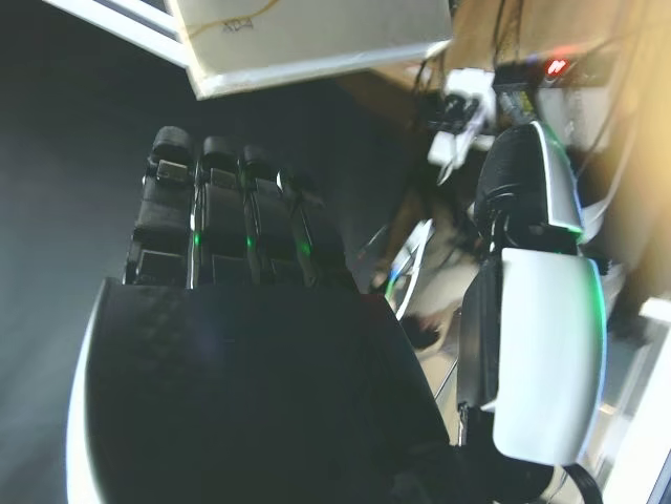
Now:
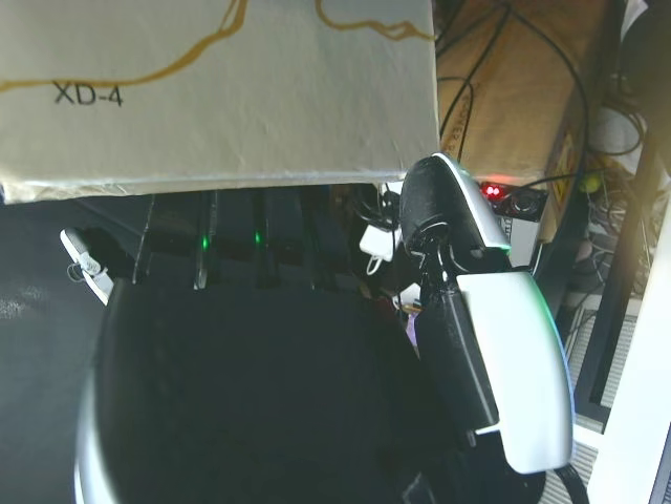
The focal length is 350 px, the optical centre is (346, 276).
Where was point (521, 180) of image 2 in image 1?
[587, 44]
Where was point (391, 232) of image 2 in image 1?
[461, 136]
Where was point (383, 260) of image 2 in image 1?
[453, 169]
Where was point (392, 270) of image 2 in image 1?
[465, 173]
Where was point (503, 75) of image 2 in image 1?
out of view
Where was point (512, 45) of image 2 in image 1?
out of view
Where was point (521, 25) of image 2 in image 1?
out of view
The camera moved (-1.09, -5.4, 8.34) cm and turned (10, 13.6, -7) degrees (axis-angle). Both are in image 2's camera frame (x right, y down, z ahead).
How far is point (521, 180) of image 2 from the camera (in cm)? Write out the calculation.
Match in image 1: (587, 44)
Lens distortion: too large to triangulate
Estimated depth ≈ 50.3 cm
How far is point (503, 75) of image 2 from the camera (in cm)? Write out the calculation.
Match in image 1: out of view, so can't triangulate
Estimated depth ≈ 56.9 cm
